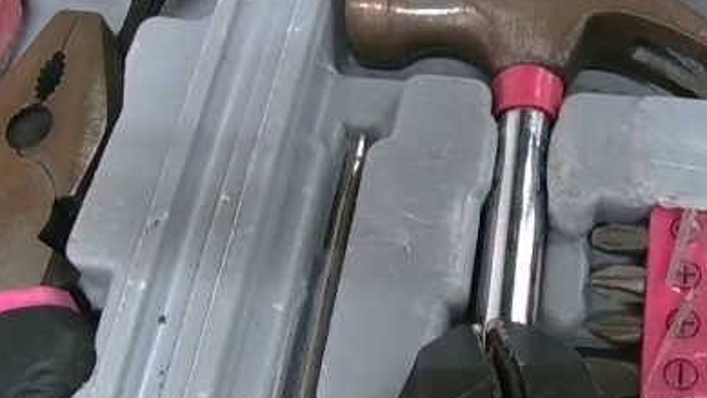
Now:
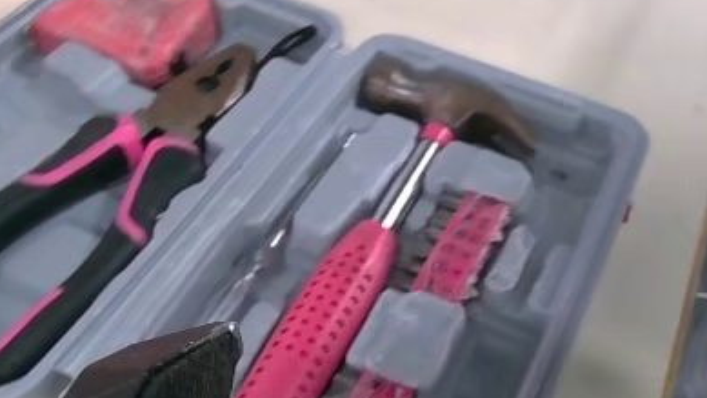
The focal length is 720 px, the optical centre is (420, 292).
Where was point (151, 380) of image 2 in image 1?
on the gripper
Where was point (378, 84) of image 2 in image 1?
[372, 10]
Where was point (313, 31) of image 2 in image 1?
out of view
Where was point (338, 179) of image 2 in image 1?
[376, 266]
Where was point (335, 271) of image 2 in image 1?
out of view
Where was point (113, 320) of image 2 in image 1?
out of view
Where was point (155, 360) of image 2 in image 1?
on the gripper
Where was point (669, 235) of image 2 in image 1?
out of view
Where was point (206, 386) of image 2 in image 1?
on the gripper
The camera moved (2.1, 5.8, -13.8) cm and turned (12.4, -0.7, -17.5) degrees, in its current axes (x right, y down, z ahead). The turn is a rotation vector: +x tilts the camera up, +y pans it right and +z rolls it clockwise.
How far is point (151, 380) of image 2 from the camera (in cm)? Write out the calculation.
Same point in image 1: it moves with the camera, so can't triangulate
Estimated depth ≈ 7.4 cm
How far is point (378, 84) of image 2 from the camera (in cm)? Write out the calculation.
Same point in image 1: (372, 10)
Lens distortion: small
With the camera's turn undone = (372, 10) rotated by (-12.4, 0.7, 17.5) degrees = (442, 176)
Parallax in y = 176 - 84 = 92 px
Pixels from centre = 176 - 292 = -116 px
Depth = (focal length * move down - pixels from centre * move ahead) / parallax = (720 * 5.8 - (-116) * (-13.8)) / 92 = (4176 - 1600.8) / 92 = 2575.2 / 92 = 28.0 cm
